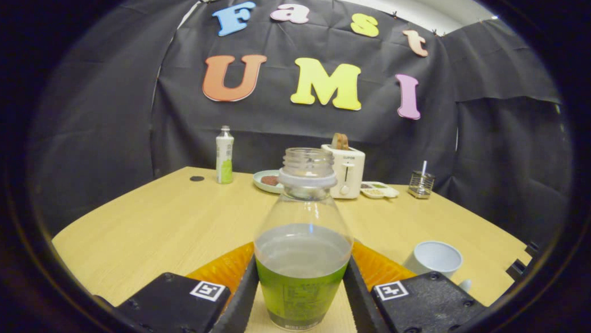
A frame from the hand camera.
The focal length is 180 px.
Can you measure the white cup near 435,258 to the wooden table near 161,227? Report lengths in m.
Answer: 0.442 metres.
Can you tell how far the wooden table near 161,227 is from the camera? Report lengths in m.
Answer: 0.262 metres.
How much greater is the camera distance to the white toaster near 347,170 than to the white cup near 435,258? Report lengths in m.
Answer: 0.381 metres.
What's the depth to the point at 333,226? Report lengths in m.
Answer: 0.098 metres.
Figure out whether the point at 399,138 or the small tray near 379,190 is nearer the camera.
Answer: The small tray near 379,190.
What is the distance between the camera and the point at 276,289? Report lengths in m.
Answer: 0.092 metres.
